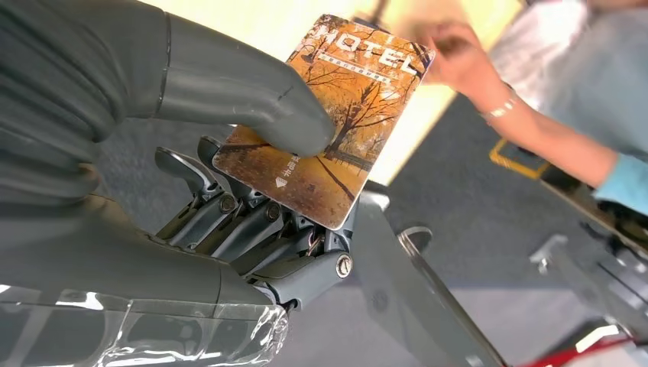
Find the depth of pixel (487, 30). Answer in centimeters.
42.3 centimeters
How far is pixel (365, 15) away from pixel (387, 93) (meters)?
0.266 meters
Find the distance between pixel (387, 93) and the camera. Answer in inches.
5.3 inches
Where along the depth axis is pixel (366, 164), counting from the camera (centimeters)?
12.5 centimeters
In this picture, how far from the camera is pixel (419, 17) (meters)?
0.380 meters
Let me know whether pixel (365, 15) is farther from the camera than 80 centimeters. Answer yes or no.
No
